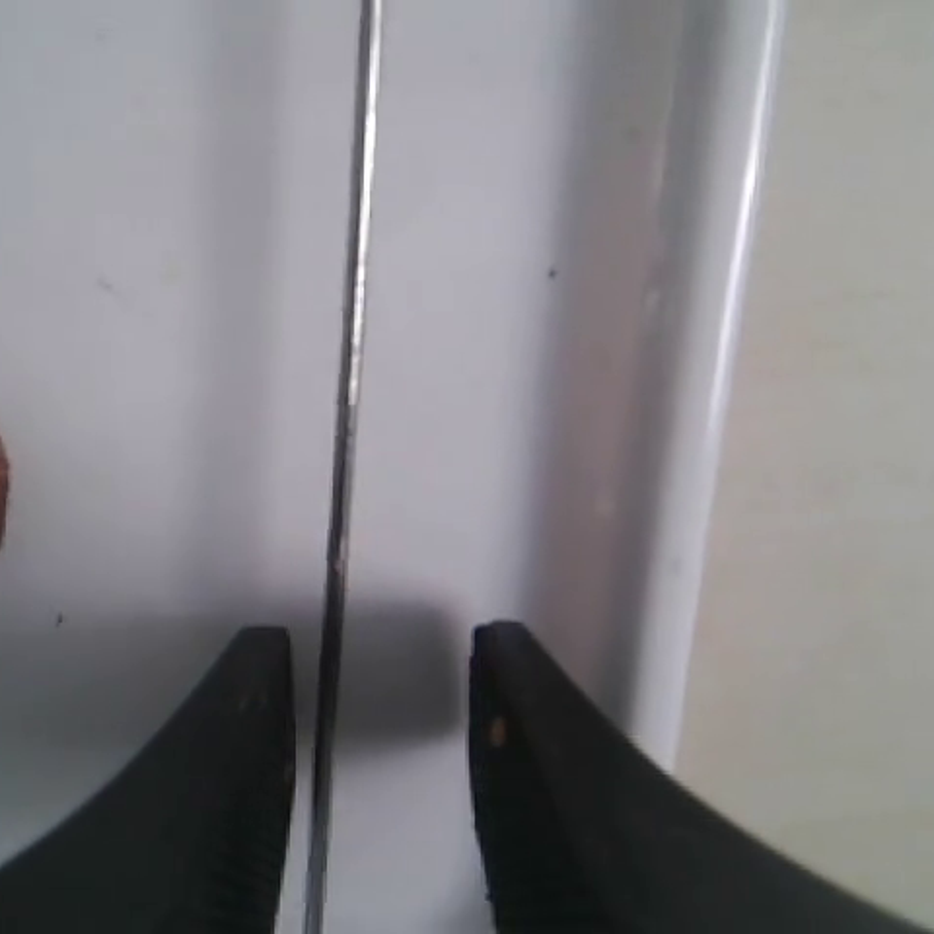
Q: Suppose the white tray @ column 57, row 213 and a cup placed at the exact middle of the image trade positions. Which way does the white tray @ column 57, row 213 travel, left or right?
A: right
Q: Suppose a robot drags the white tray @ column 57, row 213 a little to the left. Relative to the image, is that away from the centre or toward the centre?
A: away from the centre
